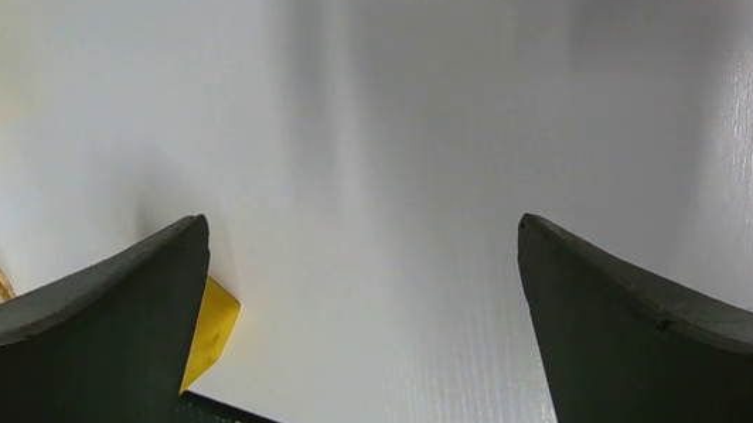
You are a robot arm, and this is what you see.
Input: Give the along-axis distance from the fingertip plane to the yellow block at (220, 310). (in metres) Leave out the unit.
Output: 0.044
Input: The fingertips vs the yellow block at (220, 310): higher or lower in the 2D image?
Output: higher
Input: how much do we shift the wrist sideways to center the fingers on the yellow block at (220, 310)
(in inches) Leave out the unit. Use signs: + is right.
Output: -3.0
